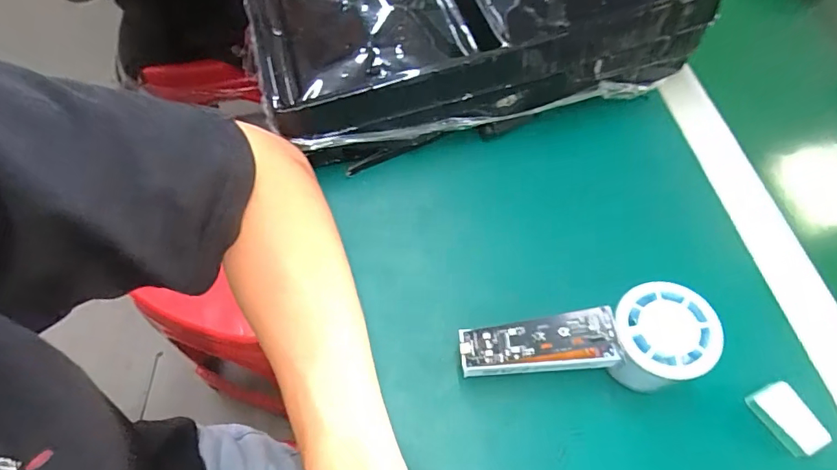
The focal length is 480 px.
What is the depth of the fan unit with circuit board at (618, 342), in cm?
30.3
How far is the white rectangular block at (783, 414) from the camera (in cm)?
30.6
